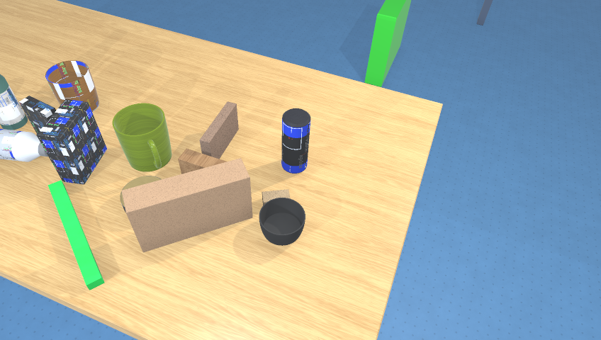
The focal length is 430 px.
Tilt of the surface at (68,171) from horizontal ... 90 deg
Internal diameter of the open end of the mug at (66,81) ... 0.083 metres
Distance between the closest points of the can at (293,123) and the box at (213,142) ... 0.125 metres
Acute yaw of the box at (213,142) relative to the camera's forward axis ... 16 deg
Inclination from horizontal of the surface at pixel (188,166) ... 89 deg
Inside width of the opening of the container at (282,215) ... 0.078 metres
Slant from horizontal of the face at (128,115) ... 89 deg
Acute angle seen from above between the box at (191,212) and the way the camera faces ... 64 deg
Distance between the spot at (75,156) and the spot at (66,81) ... 0.281 metres
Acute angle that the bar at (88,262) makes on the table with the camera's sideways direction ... 56 deg
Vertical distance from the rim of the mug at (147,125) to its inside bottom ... 0.099 metres
